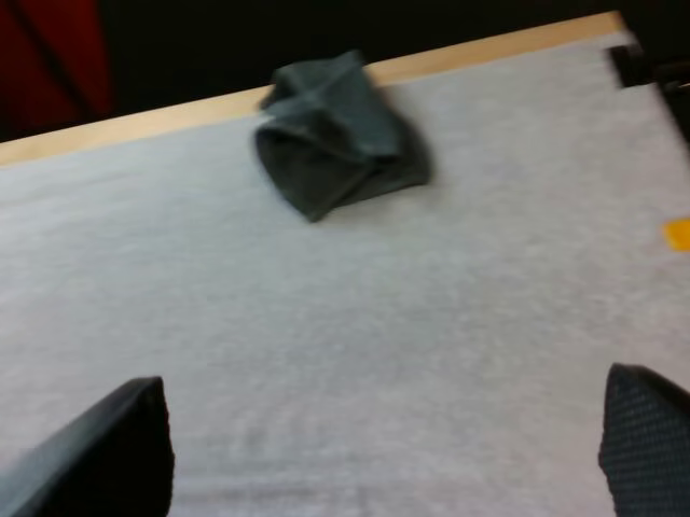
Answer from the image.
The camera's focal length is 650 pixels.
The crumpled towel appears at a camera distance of 0.607 meters.
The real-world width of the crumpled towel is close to 0.133 meters.
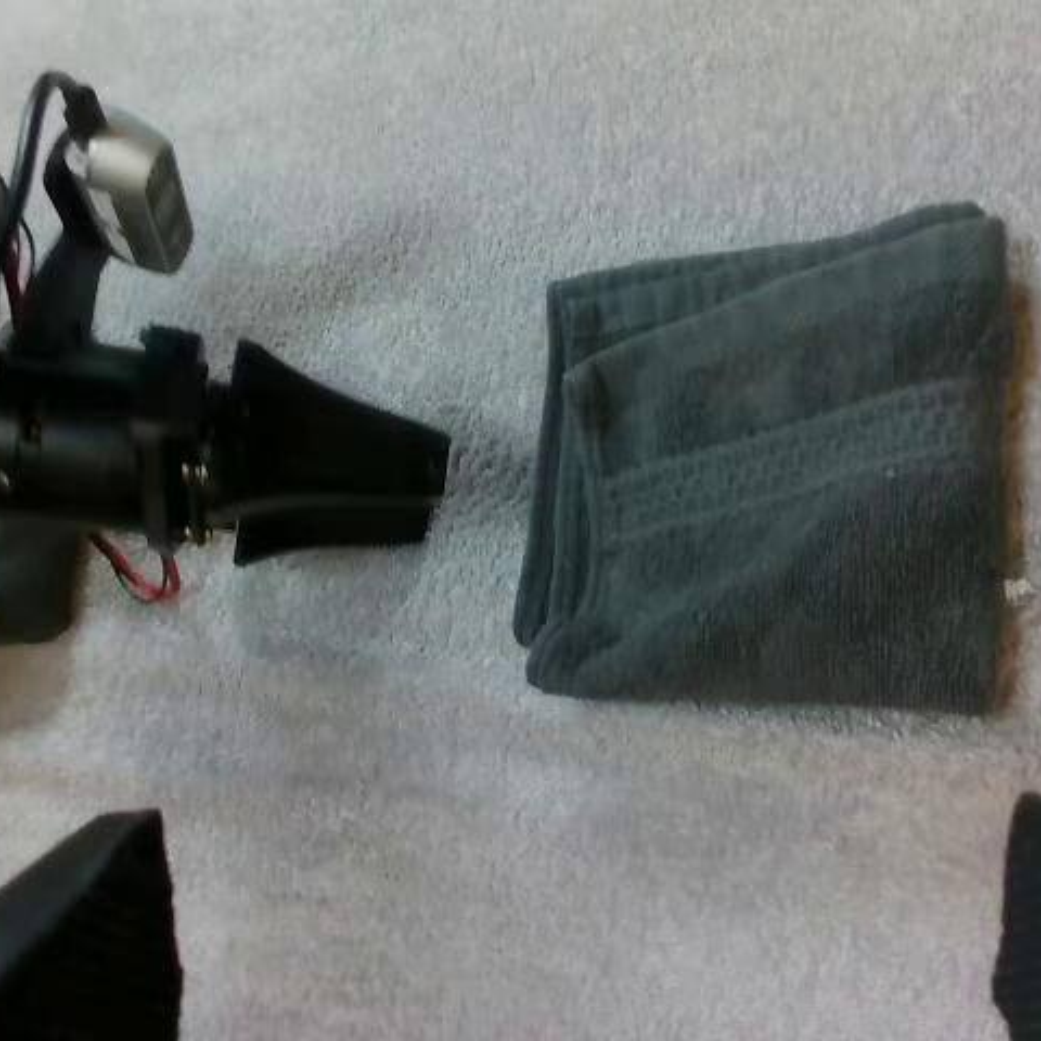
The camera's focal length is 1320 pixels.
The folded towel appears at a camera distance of 0.404 meters.
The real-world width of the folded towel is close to 0.154 meters.
